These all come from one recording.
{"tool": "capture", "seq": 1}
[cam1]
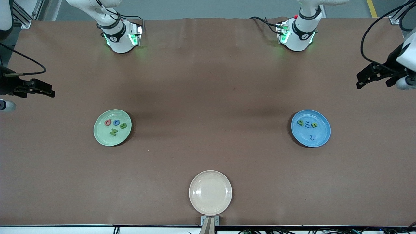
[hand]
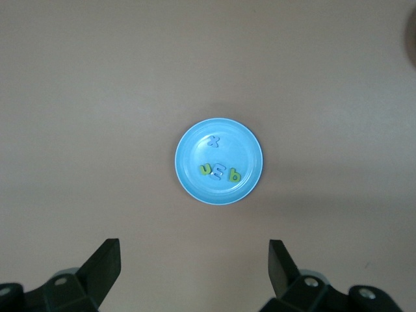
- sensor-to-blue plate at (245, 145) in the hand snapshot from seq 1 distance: 58.5 cm
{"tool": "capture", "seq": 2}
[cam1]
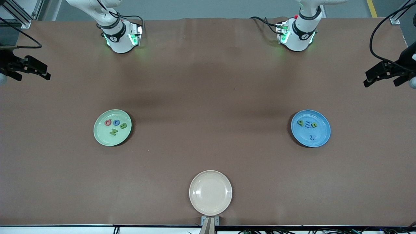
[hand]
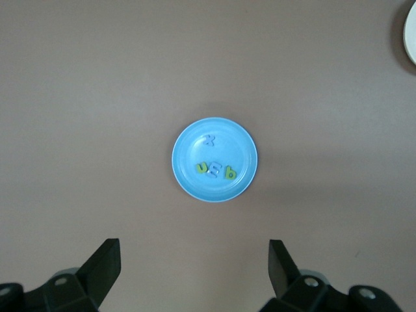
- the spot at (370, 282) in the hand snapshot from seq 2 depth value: 65.0 cm
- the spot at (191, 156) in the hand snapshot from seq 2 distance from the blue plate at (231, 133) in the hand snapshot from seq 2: 10.8 cm
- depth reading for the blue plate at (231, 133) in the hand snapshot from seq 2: 59.8 cm
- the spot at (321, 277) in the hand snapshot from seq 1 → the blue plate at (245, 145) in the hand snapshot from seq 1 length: 37.5 cm
